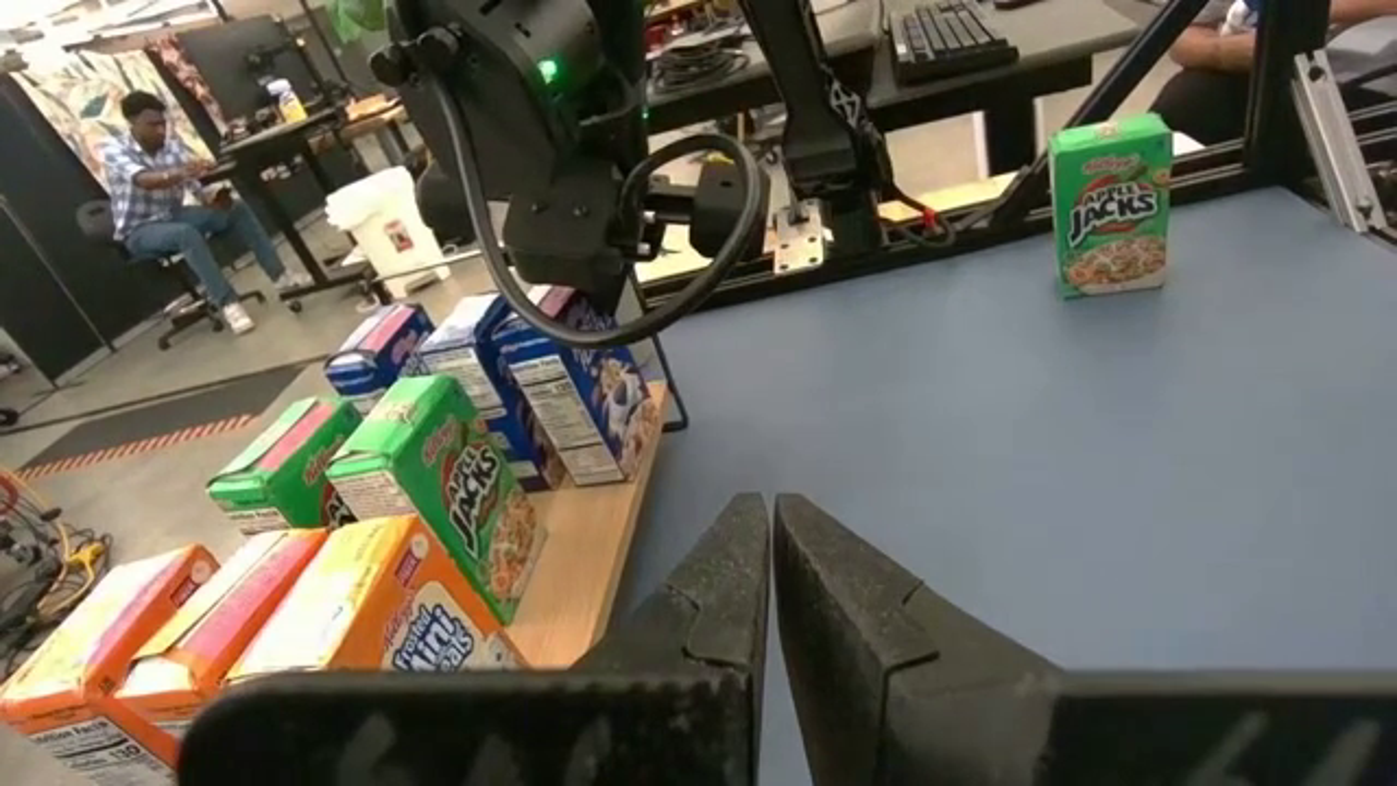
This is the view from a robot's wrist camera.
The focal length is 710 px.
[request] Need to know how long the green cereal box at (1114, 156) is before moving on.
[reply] 4.9 in
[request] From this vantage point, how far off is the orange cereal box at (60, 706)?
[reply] 9.8 in
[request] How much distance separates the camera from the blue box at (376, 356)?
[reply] 17.3 in
